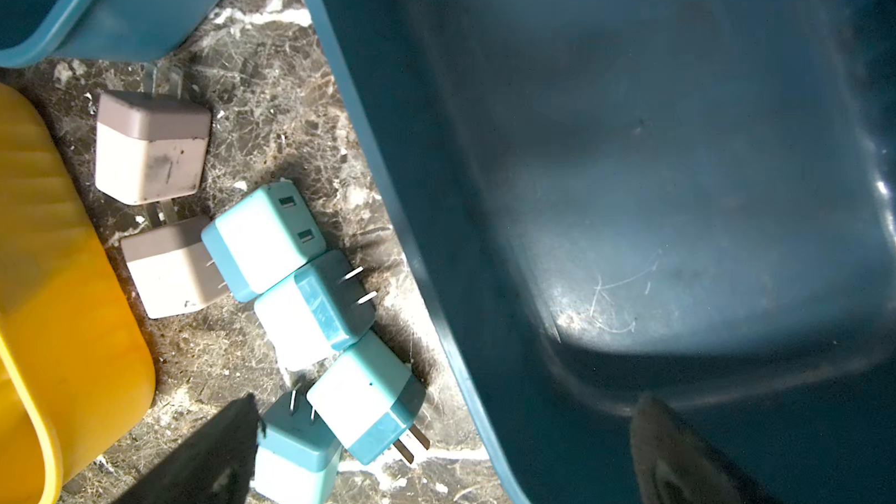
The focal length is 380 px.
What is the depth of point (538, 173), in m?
0.161
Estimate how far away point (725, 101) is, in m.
0.140
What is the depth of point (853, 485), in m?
0.117
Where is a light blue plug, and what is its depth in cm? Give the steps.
Location: (264, 238)
Endpoints: (238, 202), (287, 274)
Span in pixels = sqrt((287 - 238)^2 + (274 - 202)^2) = 87 px
True span ≈ 3.9 cm
Distance = focal length * true span / span in pixels = 380 * 3.9 / 87 = 17.0 cm
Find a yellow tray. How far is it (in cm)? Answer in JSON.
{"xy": [49, 389], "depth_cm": 18.5}
